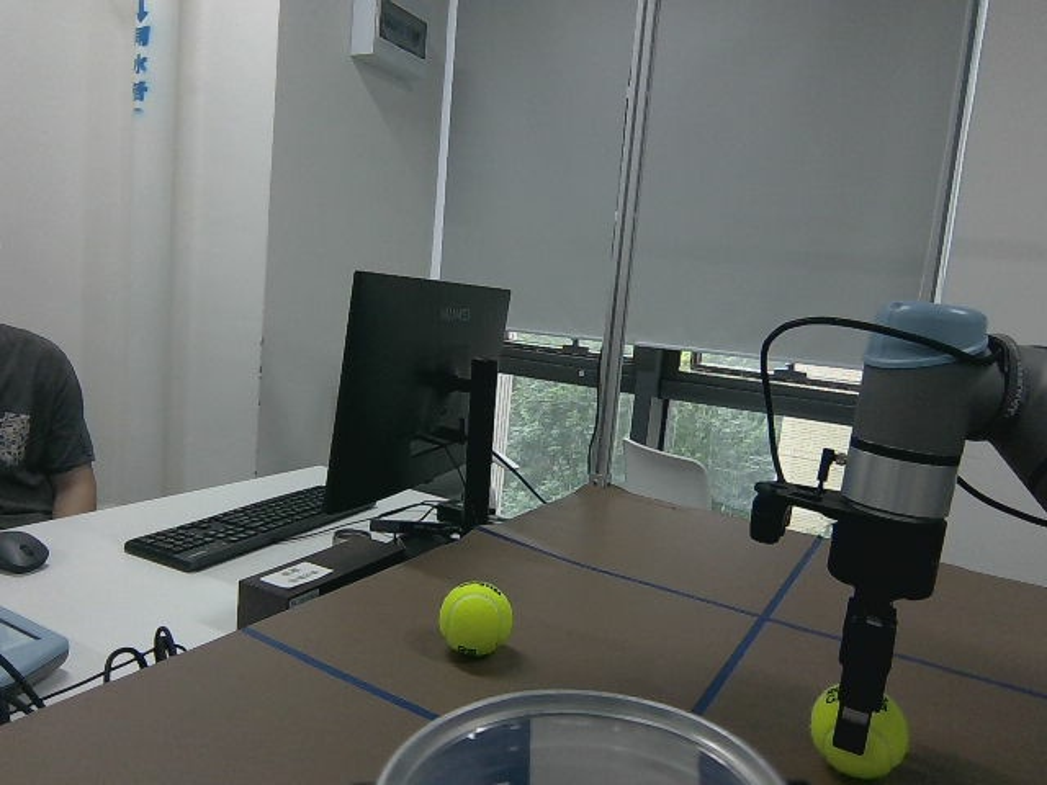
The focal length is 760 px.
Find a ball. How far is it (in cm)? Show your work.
Location: (475, 609)
Endpoints: (476, 581), (476, 656)
Size in the image = 656 - 581 = 75 px
Real size ≈ 6.7 cm
Distance from the camera = focal length * real size / size in the image = 760 * 6.7 / 75 = 67.9 cm
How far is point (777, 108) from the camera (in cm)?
228.4
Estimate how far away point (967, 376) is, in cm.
50.4
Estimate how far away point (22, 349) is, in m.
1.43
